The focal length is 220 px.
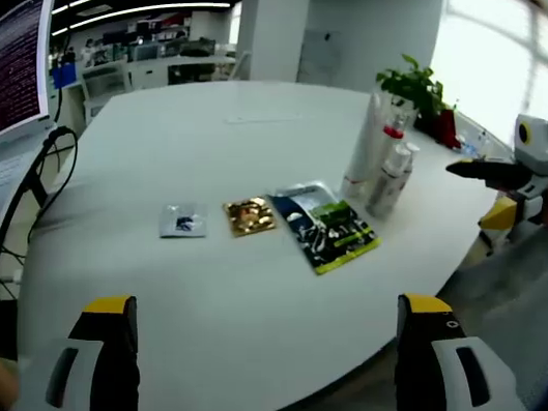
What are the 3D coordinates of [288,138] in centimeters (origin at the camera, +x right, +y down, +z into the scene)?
(3.6, -16.5, 52.3)

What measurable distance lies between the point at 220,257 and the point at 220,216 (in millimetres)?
68

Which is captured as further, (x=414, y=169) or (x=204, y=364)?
(x=414, y=169)

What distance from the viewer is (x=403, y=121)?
302 mm

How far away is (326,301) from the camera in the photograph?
225 mm

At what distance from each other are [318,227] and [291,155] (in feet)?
0.67

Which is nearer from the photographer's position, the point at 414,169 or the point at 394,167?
the point at 394,167

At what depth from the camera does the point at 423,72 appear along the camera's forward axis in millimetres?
765

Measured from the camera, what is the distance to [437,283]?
24.9cm

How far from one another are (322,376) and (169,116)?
68.4 cm

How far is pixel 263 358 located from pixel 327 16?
12.833ft

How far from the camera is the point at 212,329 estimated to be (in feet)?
0.61

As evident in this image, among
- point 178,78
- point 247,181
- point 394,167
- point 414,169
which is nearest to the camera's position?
point 394,167

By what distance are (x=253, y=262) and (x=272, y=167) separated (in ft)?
0.70

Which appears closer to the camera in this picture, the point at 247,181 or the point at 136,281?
the point at 136,281

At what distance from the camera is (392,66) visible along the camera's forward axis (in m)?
2.02

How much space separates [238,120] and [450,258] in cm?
59.8

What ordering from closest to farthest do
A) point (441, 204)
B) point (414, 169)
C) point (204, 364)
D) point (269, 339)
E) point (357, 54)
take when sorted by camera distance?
point (204, 364) < point (269, 339) < point (441, 204) < point (414, 169) < point (357, 54)

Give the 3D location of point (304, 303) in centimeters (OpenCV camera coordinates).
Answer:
(3.3, 10.7, 22.1)

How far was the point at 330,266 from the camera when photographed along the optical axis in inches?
10.25

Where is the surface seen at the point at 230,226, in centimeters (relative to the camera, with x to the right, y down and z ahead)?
(-5.8, 2.8, 29.1)

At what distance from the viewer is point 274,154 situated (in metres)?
0.45

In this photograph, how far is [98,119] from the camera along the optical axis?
53.2cm
